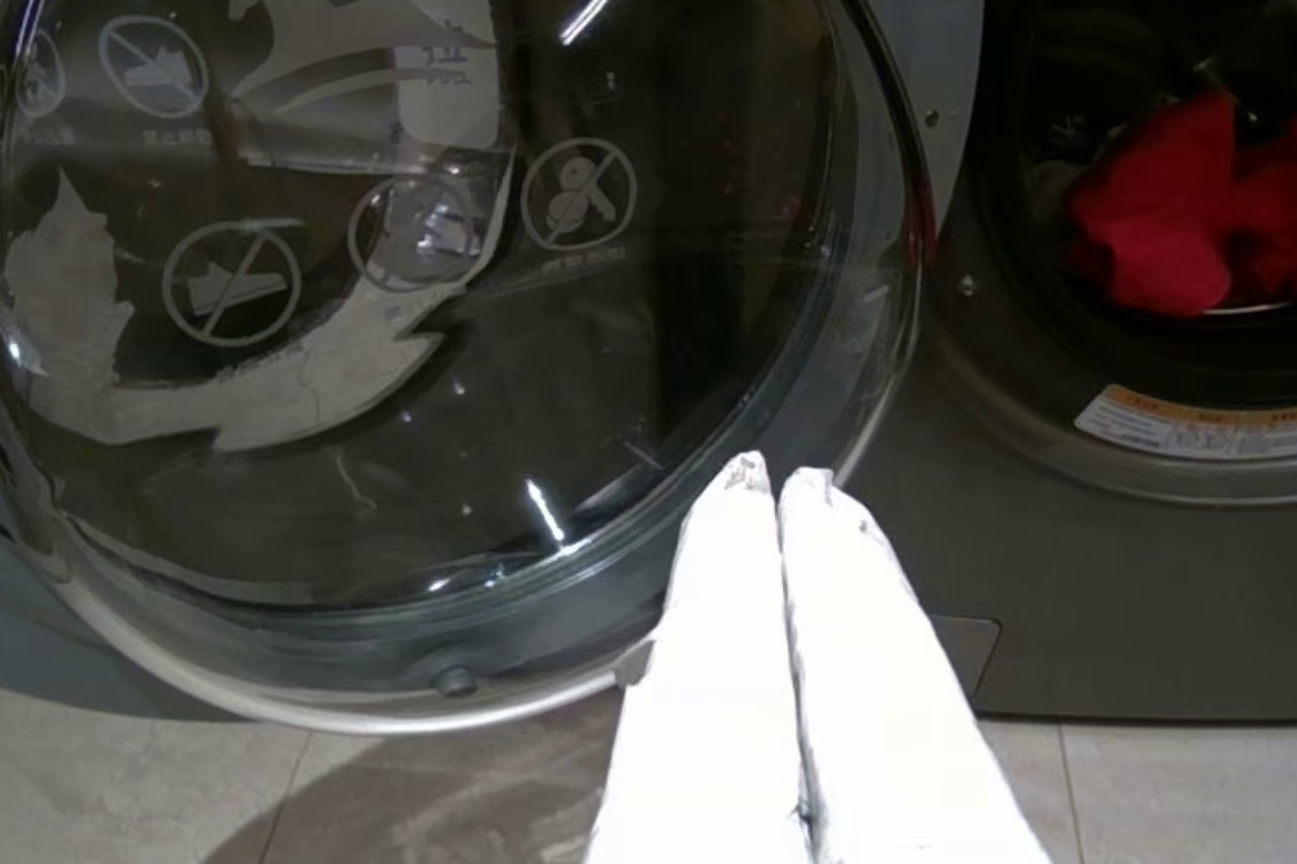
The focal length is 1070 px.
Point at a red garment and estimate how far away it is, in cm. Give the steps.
Position in the image: (1207, 219)
Edges: (1221, 93), (1237, 292)
Apparent size = sqrt((1237 - 1221)**2 + (292 - 93)**2) = 200 px
Actual size ~ 13.8 cm
Depth = focal length * actual size / apparent size = 1070 * 13.8 / 200 = 73.8 cm
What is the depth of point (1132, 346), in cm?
73.4
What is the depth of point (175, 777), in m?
0.956
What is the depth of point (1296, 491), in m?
0.745
